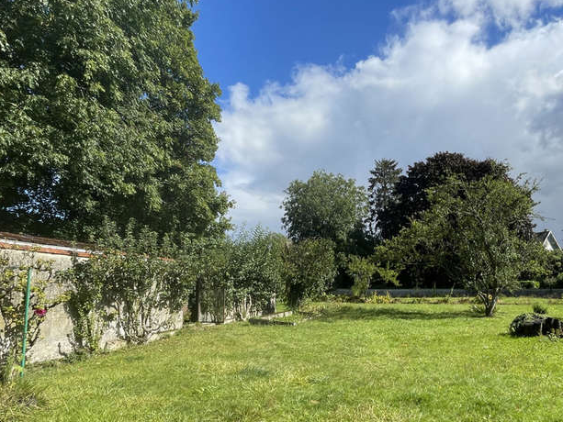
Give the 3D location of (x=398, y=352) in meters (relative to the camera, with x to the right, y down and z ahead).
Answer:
(2.24, 2.71, 6.40)

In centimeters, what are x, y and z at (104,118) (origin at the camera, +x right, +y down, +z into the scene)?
(-445, -224, 1079)

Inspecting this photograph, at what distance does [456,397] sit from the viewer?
3734mm

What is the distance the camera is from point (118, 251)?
8.23m

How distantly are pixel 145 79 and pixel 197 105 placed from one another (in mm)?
4219

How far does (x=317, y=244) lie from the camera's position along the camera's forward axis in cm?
1628

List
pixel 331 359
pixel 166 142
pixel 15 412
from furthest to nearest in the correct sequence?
1. pixel 166 142
2. pixel 331 359
3. pixel 15 412

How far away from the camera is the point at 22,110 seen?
32.0 ft

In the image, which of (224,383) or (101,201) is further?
(101,201)

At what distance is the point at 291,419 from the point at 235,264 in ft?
30.0

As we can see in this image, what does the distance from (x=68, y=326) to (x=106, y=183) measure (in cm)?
566

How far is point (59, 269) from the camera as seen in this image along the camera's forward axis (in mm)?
7079

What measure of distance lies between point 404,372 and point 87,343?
235 inches

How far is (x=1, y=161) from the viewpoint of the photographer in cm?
1011

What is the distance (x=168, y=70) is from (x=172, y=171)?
13.2 ft

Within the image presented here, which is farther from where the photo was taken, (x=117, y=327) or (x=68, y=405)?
(x=117, y=327)

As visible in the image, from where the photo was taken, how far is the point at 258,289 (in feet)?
44.2

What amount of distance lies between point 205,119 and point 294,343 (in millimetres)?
12413

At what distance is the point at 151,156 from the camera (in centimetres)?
1264

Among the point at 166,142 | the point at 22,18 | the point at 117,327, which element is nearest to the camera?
the point at 117,327

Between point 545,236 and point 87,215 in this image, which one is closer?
point 87,215

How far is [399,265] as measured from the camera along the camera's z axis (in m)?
14.8

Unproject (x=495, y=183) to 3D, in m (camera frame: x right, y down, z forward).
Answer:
(7.89, -0.96, 12.67)
